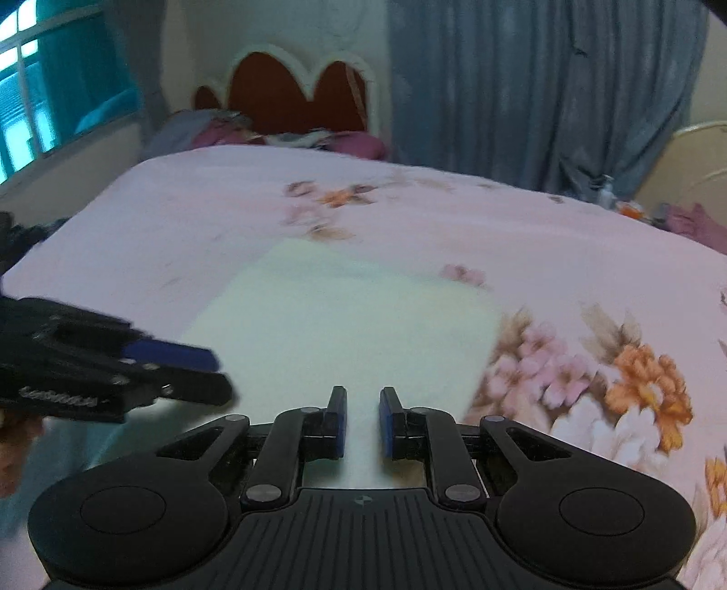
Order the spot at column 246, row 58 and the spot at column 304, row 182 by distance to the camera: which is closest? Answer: the spot at column 304, row 182
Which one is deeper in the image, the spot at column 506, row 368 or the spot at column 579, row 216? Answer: the spot at column 579, row 216
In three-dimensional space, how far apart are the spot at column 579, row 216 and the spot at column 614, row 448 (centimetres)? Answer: approx. 30.1cm
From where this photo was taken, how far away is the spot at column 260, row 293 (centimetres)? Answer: approx. 19.4cm
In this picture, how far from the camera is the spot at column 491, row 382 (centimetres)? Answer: approx. 19.6cm
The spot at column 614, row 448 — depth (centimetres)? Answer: approx. 15.1cm
